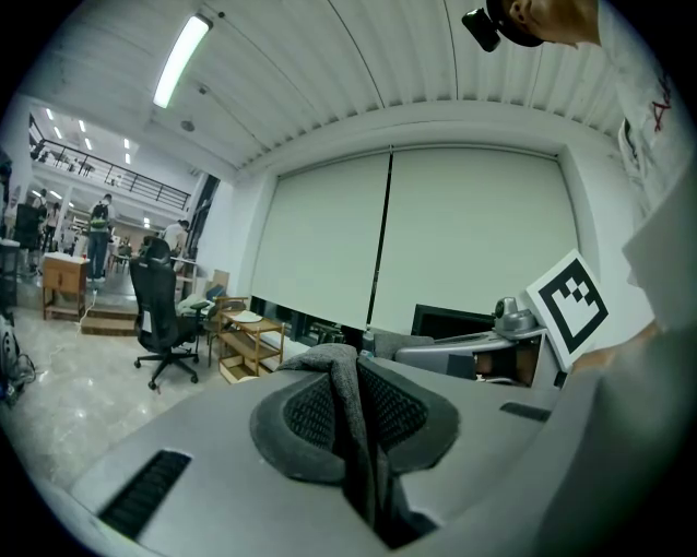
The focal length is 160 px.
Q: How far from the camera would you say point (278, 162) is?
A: 1.95 meters
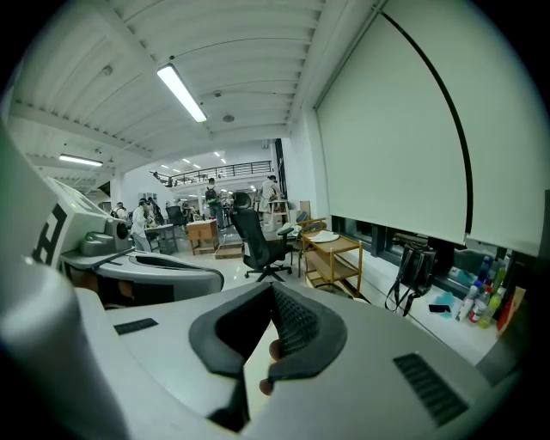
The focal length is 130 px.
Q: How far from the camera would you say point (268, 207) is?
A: 3.24 meters
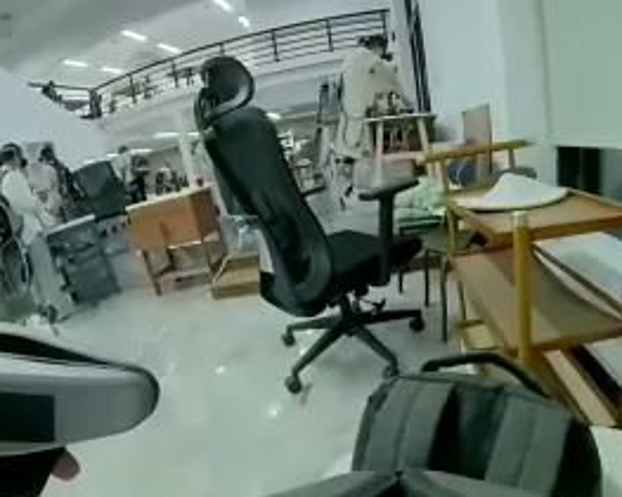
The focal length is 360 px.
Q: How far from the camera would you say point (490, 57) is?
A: 1.54 meters
